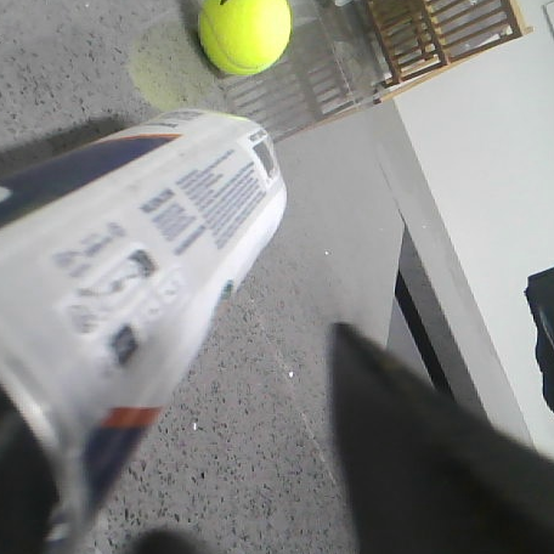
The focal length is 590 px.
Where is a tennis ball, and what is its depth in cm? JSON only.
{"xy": [244, 21], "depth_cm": 39.7}
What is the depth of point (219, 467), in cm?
27.8
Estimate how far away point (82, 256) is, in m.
0.125
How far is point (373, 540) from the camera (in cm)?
9.3
